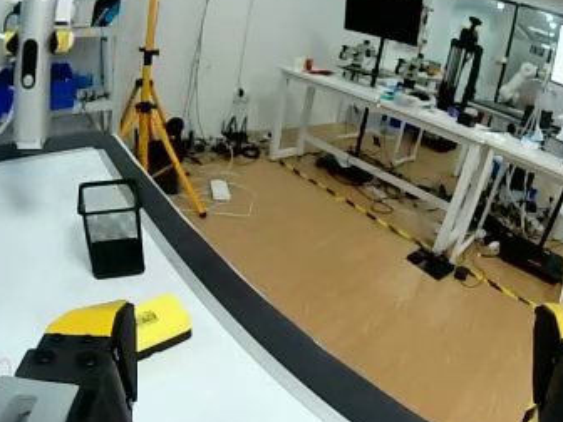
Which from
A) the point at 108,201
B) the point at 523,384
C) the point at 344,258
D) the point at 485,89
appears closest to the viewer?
the point at 108,201

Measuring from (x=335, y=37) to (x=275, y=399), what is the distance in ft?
12.143

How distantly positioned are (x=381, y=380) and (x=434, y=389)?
0.210 m

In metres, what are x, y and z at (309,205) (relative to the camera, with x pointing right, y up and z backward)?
(0.176, 0.037, -2.253)

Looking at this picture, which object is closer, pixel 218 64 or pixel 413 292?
pixel 413 292

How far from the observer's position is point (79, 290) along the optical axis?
376 mm

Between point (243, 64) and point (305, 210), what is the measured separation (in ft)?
4.859

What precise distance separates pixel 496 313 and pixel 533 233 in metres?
1.088

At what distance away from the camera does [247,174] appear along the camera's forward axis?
250.1cm

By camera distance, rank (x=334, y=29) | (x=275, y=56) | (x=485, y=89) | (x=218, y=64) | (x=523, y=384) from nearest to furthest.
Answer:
(x=523, y=384)
(x=218, y=64)
(x=275, y=56)
(x=334, y=29)
(x=485, y=89)

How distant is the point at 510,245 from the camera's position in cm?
194.9

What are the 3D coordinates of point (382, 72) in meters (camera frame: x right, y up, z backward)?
(0.904, 1.244, -2.922)

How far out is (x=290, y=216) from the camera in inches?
82.74

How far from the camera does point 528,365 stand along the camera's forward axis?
1.161m

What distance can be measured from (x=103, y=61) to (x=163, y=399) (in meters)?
2.335

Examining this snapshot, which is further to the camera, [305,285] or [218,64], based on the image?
[218,64]

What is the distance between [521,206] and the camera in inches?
89.05

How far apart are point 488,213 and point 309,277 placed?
1.460 metres

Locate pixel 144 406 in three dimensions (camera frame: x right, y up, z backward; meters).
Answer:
(-0.130, -0.182, -0.273)

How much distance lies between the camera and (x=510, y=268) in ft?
5.962

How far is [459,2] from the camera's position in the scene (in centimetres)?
457.1

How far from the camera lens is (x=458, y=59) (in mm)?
3323
